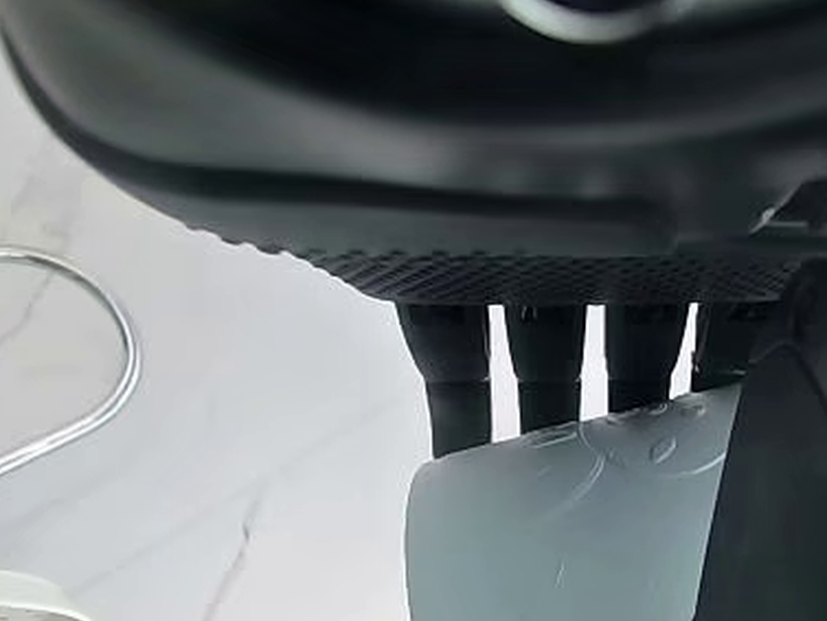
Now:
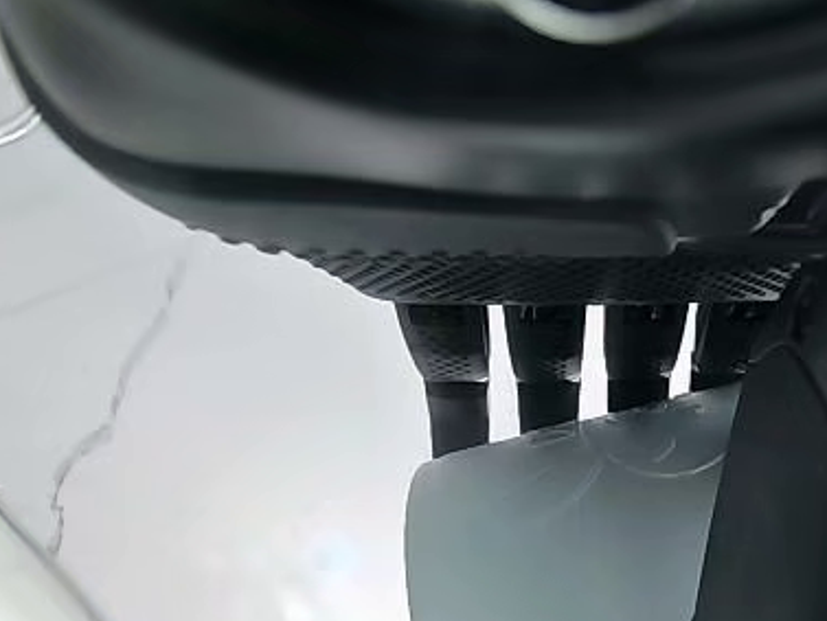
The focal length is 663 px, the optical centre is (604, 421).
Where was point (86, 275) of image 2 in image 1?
[169, 527]
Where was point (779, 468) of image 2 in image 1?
on the gripper
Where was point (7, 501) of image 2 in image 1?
out of view
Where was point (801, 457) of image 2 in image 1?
on the gripper
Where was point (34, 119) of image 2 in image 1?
[116, 389]
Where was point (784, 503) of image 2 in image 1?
on the gripper
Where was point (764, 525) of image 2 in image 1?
on the gripper
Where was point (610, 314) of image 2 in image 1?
on the gripper
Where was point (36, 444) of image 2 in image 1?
out of view
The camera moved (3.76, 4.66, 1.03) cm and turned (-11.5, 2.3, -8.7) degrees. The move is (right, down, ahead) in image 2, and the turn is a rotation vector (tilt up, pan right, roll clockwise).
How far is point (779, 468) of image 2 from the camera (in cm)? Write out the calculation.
Match in image 1: it moves with the camera, so can't triangulate
Depth: about 6.3 cm
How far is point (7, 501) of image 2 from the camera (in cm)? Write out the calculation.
Match in image 1: out of view, so can't triangulate
Depth: about 60.4 cm
